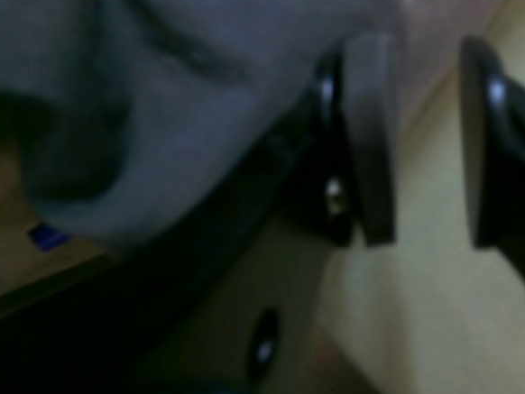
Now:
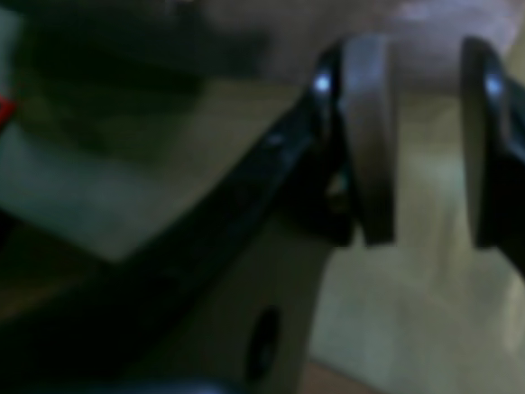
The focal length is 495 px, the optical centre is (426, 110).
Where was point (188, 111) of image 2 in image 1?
[405, 157]
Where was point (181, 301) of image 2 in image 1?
on the gripper
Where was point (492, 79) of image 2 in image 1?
on the gripper
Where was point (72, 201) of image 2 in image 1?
hidden
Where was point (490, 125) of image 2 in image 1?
on the gripper
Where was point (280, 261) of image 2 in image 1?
on the gripper
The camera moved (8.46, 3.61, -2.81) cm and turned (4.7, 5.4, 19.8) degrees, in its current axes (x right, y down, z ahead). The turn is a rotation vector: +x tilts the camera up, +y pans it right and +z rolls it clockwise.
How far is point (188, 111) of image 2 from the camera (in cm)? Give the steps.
Same point in image 1: (405, 157)
Lens distortion: small
With the camera's turn undone = (405, 157) rotated by (-4.7, -5.4, -19.8) degrees = (383, 211)
Disparity in x = 383 − 188 = 195 px
Pixels from centre = 383 − 426 = -43 px
Depth = (focal length × move right − pixels from centre × move ahead) / disparity = (495 × 8.46 − (-43) × (-2.81)) / 195 = (4187.7 − 120.83) / 195 = 4066.87 / 195 = 20.9 cm
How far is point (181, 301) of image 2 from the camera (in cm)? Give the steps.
Same point in image 1: it moves with the camera, so can't triangulate
Estimated depth ≈ 5.4 cm
